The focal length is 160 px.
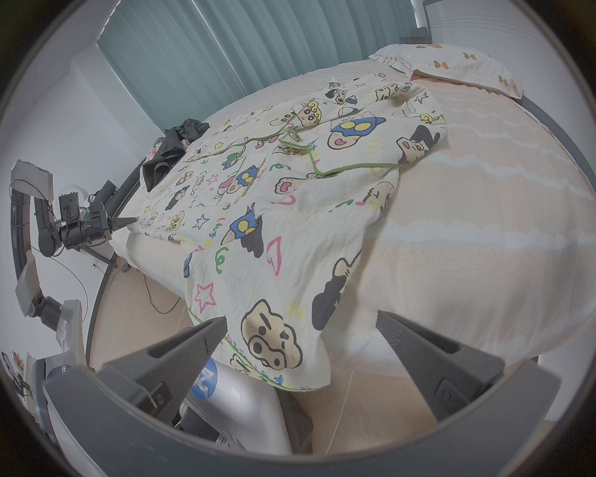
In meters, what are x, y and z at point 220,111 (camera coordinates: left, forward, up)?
(0.628, 1.017, 1.039)

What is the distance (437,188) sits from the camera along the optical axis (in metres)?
0.097

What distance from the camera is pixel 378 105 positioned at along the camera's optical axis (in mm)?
178

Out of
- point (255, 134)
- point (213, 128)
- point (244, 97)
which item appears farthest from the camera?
point (244, 97)

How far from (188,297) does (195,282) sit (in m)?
0.018

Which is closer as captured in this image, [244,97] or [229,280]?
[229,280]

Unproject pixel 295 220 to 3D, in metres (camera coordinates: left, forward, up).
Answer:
(0.001, 0.110, 0.012)

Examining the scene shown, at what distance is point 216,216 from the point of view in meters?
0.168

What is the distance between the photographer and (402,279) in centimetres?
8.2

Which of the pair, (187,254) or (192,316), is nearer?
(192,316)

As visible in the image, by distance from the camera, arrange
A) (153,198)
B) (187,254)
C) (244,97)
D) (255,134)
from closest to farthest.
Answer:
1. (187,254)
2. (255,134)
3. (153,198)
4. (244,97)

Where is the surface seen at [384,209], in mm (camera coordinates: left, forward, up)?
(-63, 107, 21)

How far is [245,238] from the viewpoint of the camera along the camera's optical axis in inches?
4.95

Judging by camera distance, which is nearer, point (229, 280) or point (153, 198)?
point (229, 280)

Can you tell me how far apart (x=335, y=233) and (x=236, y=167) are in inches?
7.90

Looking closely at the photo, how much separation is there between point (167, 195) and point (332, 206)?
397 millimetres

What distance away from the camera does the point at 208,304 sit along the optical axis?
11.7cm

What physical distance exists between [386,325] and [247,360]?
0.096 metres

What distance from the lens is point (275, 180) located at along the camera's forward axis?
5.94 inches

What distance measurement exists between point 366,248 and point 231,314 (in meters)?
0.105

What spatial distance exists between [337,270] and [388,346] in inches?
2.12

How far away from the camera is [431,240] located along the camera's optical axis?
8.4cm

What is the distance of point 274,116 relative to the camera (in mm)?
291
